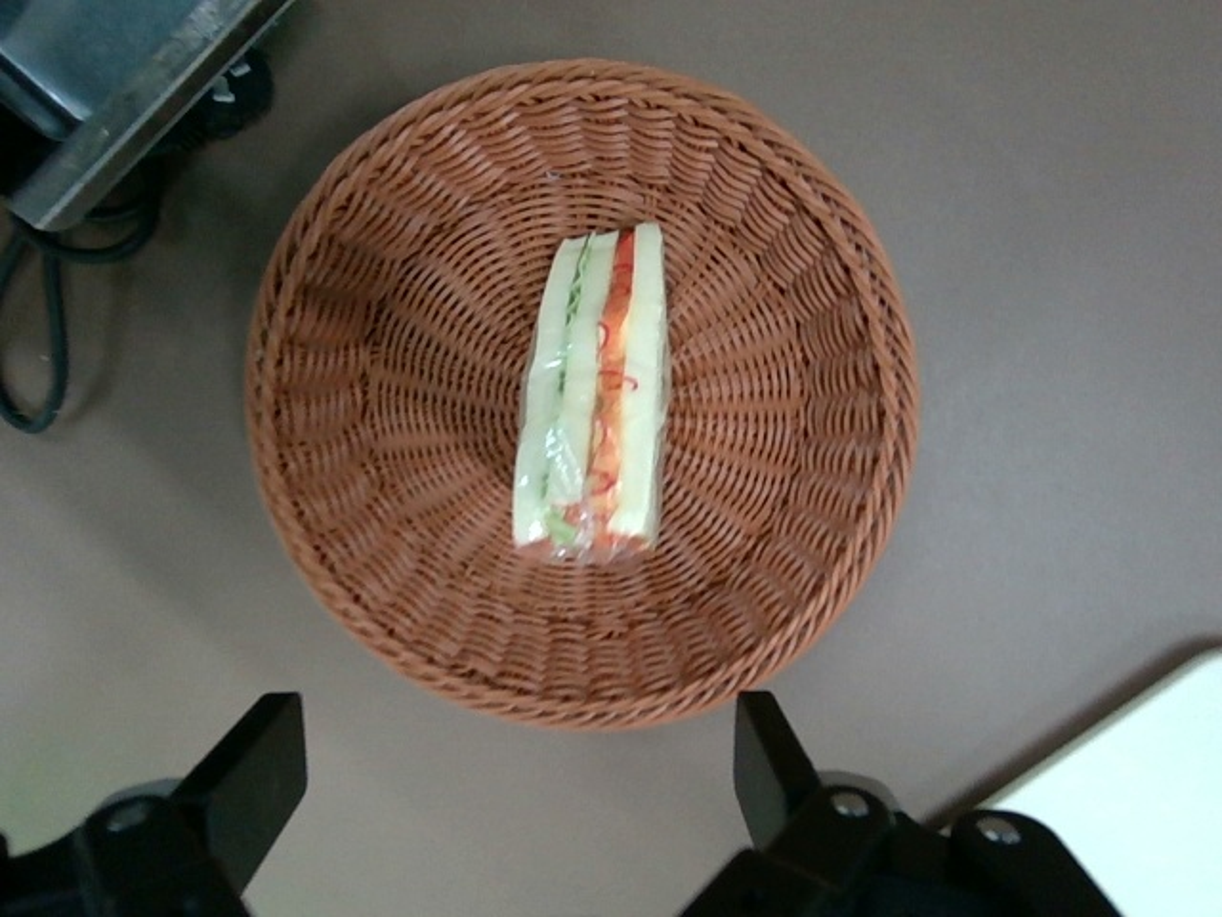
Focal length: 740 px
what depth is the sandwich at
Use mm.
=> roughly 273 mm
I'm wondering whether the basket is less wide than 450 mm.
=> yes
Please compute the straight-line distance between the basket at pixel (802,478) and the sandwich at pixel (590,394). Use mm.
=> roughly 136 mm
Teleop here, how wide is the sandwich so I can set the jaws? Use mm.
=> roughly 55 mm
